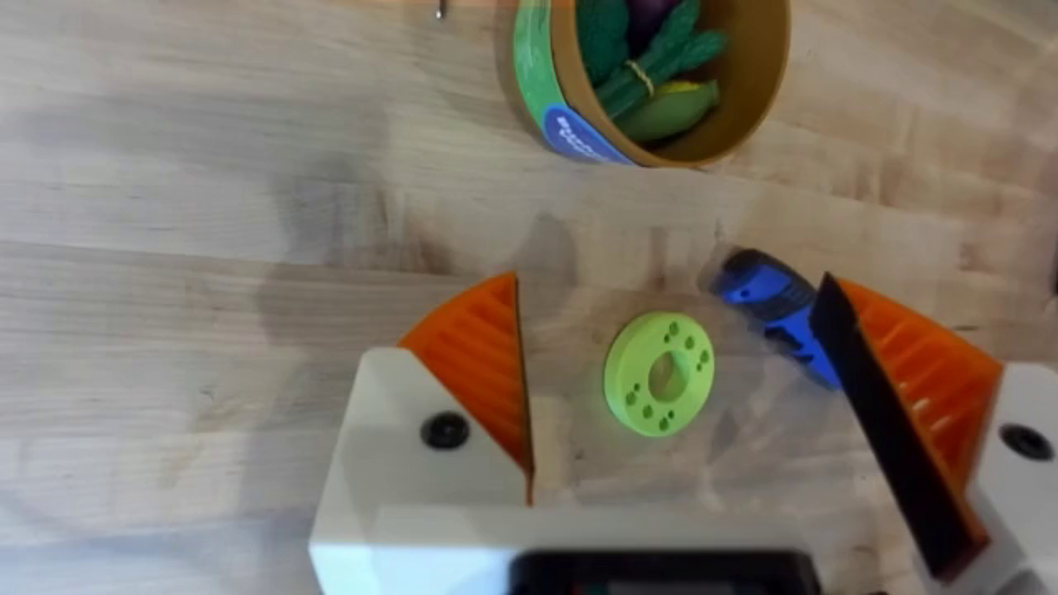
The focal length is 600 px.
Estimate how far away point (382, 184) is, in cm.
34.1
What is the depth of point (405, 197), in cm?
34.7
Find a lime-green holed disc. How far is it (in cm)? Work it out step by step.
Position in the image: (663, 336)
Endpoints: (658, 313), (658, 435)
Size in the image = 435 - 313 = 122 px
Real size ≈ 8.6 cm
Distance from the camera = focal length × real size / size in the image = 600 × 8.6 / 122 = 42.3 cm
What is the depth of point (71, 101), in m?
0.275
